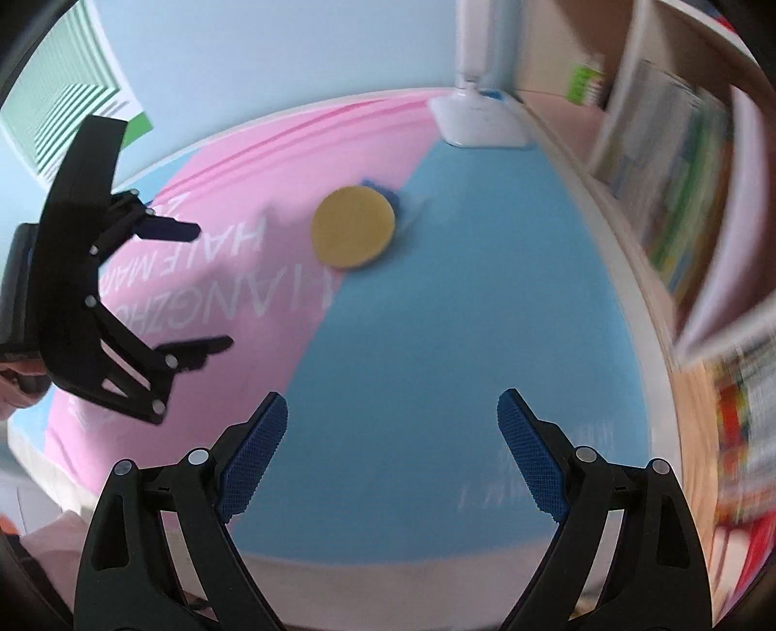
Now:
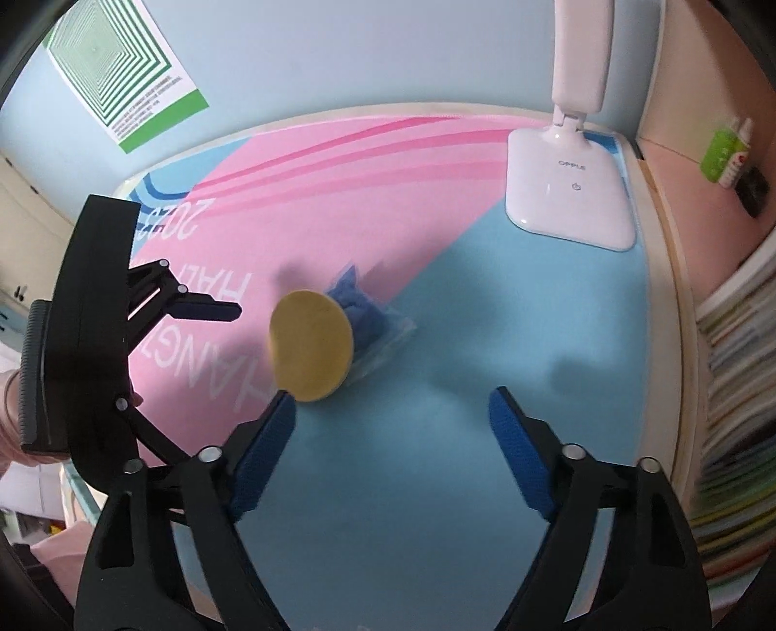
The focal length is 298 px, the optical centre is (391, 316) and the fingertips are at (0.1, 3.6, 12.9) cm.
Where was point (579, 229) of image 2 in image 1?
[497, 141]
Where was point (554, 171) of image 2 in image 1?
[469, 113]
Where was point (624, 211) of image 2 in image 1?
[521, 129]
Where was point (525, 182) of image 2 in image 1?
[451, 122]
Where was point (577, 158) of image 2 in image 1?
[481, 105]
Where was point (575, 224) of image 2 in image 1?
[494, 138]
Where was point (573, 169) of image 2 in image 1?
[481, 111]
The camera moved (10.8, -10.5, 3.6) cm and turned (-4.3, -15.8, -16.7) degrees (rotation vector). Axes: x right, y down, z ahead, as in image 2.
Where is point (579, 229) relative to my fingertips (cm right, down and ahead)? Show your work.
Match in image 1: (497, 141)
Lens distortion: too large to triangulate
Depth ≈ 19.3 cm
Right of the camera ≈ 14.8 cm
Down from the camera ≈ -6.8 cm
From the fingertips = (right, down, depth) − fingertips = (14.8, -6.8, 19.3) − (0.1, 3.6, 12.9) = (14.7, -10.4, 6.4) cm
If I closed now, would that point be between the fingertips? no
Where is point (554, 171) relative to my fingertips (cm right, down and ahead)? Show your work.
Match in image 1: (469, 113)
Lens distortion: too large to triangulate
Depth ≈ 21.2 cm
Right of the camera ≈ 14.4 cm
Down from the camera ≈ -12.8 cm
From the fingertips = (right, down, depth) − fingertips = (14.4, -12.8, 21.2) − (0.1, 3.6, 12.9) = (14.3, -16.4, 8.3) cm
If I closed now, would that point be between the fingertips? no
